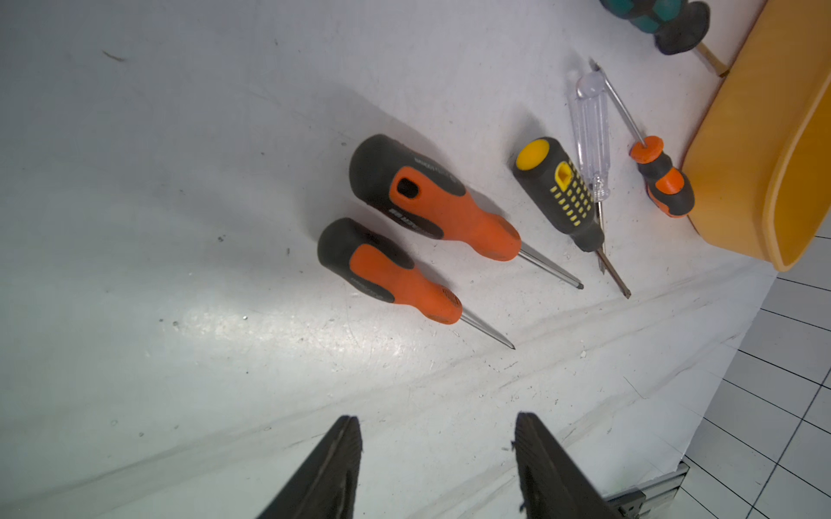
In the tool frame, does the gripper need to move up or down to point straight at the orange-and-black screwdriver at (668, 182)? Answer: up
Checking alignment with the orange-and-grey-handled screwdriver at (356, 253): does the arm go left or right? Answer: left
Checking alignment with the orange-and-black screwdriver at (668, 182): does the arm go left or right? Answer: right
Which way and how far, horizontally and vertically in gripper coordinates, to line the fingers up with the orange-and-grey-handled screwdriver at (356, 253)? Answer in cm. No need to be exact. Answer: left by 3 centimetres, up by 4 centimetres
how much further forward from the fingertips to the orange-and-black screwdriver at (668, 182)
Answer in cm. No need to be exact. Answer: 16 centimetres
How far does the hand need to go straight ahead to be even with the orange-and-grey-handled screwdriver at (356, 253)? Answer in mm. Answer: 43 millimetres
